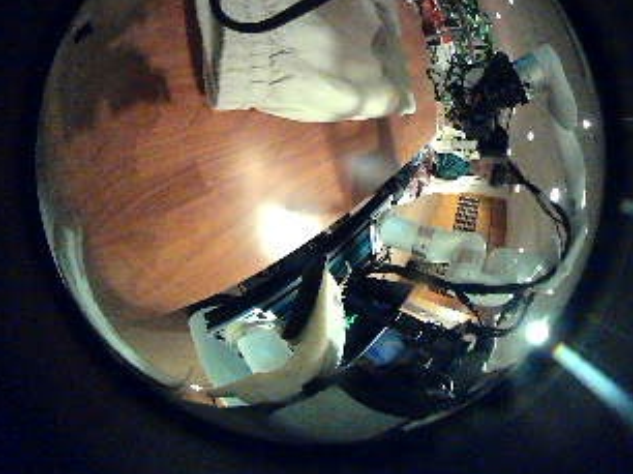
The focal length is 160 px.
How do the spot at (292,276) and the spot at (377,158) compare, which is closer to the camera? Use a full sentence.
Between the spot at (292,276) and the spot at (377,158), the one more in the foreground is the spot at (377,158).
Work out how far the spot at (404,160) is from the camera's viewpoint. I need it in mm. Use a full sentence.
The camera sees the spot at (404,160) at a depth of 345 mm.
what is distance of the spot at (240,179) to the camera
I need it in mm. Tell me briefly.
The spot at (240,179) sits 137 mm from the camera.
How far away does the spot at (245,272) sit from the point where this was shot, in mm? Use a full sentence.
From where the picture was taken, the spot at (245,272) is about 193 mm away.
